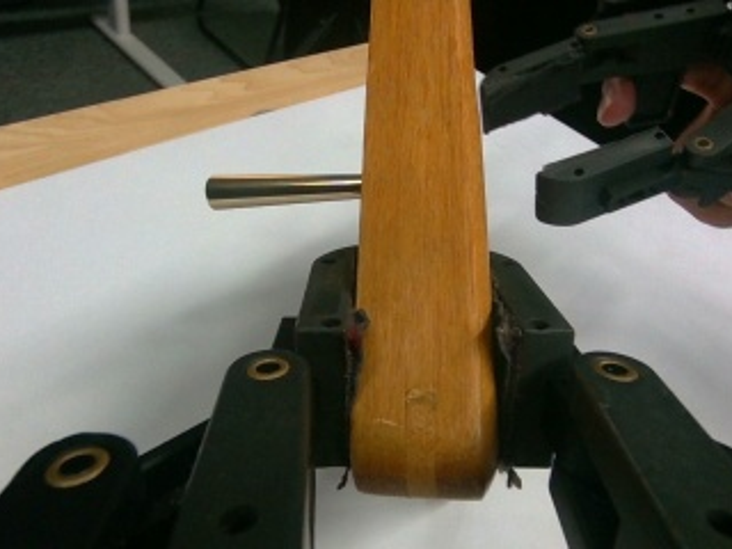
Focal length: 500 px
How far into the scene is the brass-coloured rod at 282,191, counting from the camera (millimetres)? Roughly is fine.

Its depth is about 133 mm.

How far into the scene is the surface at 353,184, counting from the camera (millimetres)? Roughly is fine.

Its depth is about 152 mm.

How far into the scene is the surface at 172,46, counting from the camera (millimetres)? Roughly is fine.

Its depth is about 1717 mm.

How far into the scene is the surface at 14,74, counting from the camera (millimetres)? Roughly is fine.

Its depth is about 1414 mm.

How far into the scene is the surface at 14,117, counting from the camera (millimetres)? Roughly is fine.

Its depth is about 1288 mm.

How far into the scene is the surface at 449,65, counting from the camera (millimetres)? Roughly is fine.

Its depth is about 106 mm.

